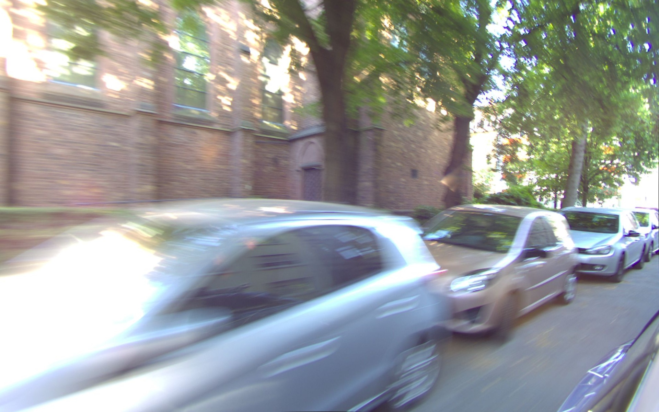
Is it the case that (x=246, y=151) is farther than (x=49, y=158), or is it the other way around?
(x=246, y=151)

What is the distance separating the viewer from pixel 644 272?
7.93m

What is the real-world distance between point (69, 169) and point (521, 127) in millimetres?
19983

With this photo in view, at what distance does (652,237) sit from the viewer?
9717mm

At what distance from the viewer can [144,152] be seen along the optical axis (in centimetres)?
1481

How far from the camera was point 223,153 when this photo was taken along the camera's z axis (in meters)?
18.4

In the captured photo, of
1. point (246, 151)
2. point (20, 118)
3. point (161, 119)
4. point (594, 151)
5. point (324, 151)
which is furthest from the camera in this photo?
point (594, 151)

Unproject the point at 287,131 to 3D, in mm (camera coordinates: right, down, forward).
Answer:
(-2345, -4164, 20986)

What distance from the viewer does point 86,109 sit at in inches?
567

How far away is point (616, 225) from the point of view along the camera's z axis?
8468mm

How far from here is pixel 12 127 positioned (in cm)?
1296

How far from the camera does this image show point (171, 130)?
54.6ft

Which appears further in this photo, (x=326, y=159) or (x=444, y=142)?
(x=444, y=142)

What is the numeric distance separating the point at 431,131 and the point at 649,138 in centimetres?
1319

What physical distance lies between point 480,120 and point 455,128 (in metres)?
5.40

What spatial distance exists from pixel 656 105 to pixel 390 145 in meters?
13.1

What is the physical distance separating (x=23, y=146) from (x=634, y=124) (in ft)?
99.3

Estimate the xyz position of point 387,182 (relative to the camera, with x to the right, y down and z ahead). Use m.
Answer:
(3.62, -1.11, 19.67)

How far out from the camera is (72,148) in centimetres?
1416

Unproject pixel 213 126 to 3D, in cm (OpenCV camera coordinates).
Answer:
(-587, -383, 1793)

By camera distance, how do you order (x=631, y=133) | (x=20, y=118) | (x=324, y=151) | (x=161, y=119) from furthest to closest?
(x=631, y=133) > (x=161, y=119) > (x=20, y=118) > (x=324, y=151)

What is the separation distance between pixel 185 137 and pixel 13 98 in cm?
641

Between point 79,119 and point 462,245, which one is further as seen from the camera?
point 79,119
